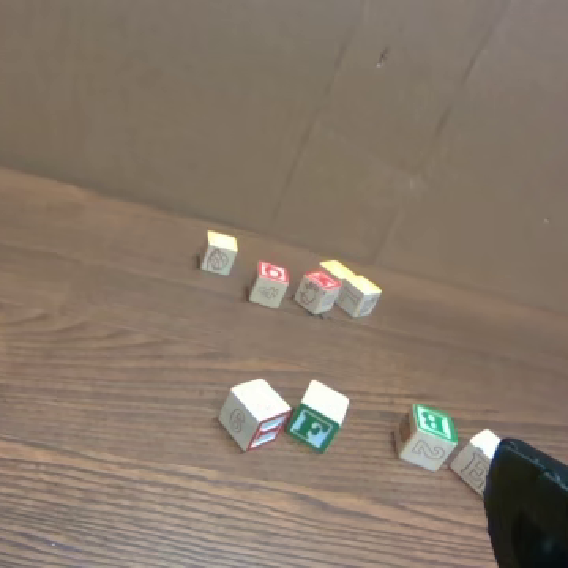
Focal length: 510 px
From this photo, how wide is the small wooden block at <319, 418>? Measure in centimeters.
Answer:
3.0 cm
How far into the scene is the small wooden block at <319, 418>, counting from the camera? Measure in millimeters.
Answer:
337 mm
